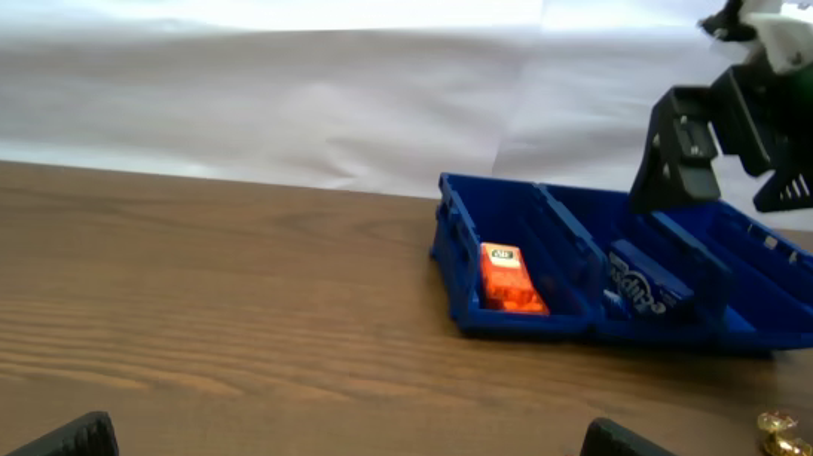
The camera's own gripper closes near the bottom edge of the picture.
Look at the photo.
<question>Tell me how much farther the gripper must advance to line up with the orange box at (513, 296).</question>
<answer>277 mm.</answer>
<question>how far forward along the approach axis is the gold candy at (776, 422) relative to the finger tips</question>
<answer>196 mm.</answer>
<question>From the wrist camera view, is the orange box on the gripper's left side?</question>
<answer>No.</answer>
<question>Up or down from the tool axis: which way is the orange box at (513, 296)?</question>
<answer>Down.</answer>
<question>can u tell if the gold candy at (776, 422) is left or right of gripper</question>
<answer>Right.</answer>
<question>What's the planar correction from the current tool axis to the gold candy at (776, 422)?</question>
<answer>Right by 290 mm, then down by 168 mm.</answer>
